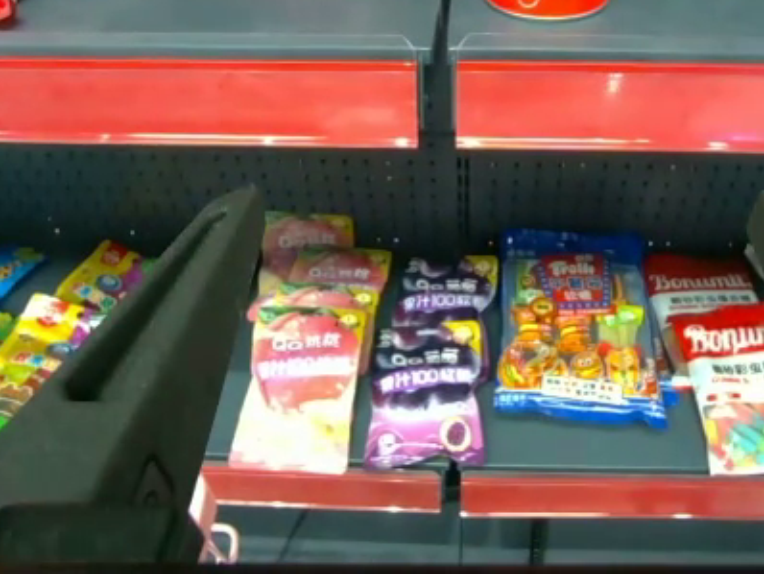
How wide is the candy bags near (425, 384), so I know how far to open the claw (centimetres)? ~11.7 cm.
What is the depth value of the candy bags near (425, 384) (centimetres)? ~60.6 cm.
